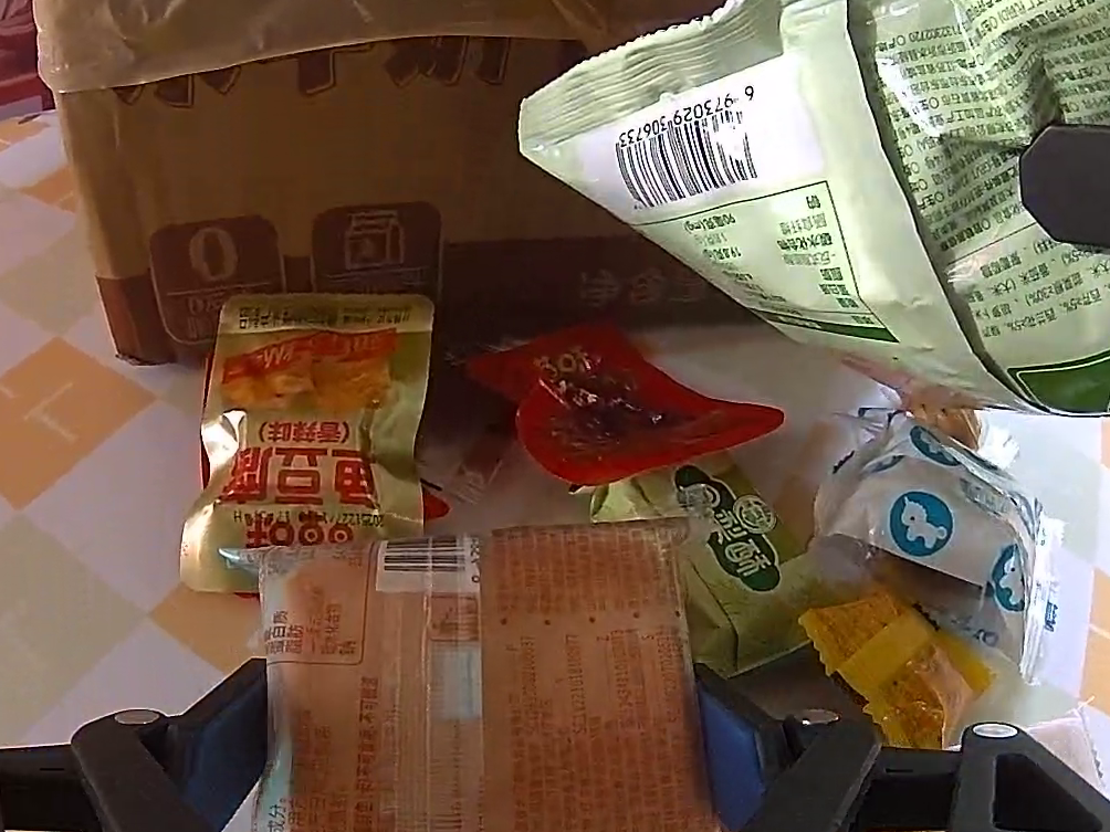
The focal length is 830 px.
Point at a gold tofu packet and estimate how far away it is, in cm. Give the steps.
Pixel: (312, 442)
Opposite edges: (200, 435), (413, 449)
Size in the image = √((413 − 200)² + (449 − 435)²) = 213 px
True size ≈ 5.2 cm
Depth = focal length × true size / size in the image = 830 × 5.2 / 213 = 20.3 cm
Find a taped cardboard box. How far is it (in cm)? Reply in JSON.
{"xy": [377, 11], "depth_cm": 16.7}
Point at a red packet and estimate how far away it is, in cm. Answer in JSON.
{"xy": [599, 421], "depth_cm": 21.1}
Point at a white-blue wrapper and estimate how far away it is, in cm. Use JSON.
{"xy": [943, 532], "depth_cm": 17.0}
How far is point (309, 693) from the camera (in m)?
0.123
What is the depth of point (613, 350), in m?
0.239
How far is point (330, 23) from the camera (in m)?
0.167
